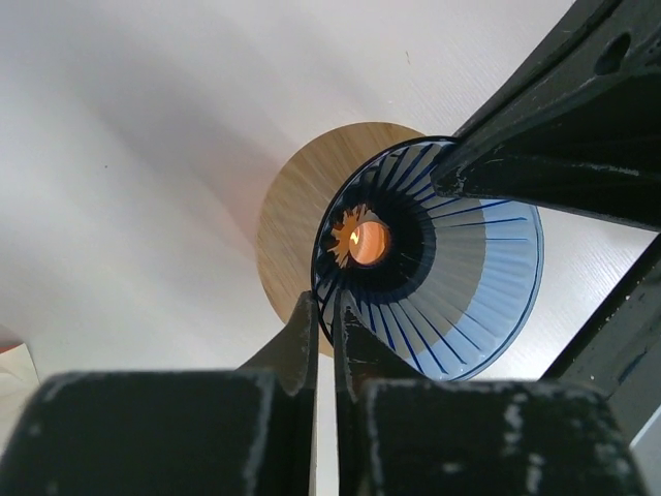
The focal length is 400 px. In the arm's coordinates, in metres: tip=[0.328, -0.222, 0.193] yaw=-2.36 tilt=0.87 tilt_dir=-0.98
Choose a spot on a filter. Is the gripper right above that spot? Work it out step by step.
Filter: at (441, 273)
Where the gripper would land: (309, 286)
Error right in the image ~ 0.065 m
Error up in the image ~ 0.004 m
Image right, in the arm's axes = (cos(yaw), sin(yaw)) = (cos(-2.36), sin(-2.36)) = (-0.710, -0.704)
Image up, in the arm's axes = (-sin(yaw), cos(yaw)) = (0.704, -0.710)
Move = error right * image right + error up * image up = 0.065 * (-0.710, -0.704) + 0.004 * (0.704, -0.710) = (-0.043, -0.049) m
Target = tip + move = (0.328, -0.222) + (-0.043, -0.049) = (0.285, -0.271) m
Length of the move = sqrt((-0.043)**2 + (-0.049)**2) = 0.065 m
Lined up (within 0.02 m)? 0.065 >= 0.02, so no
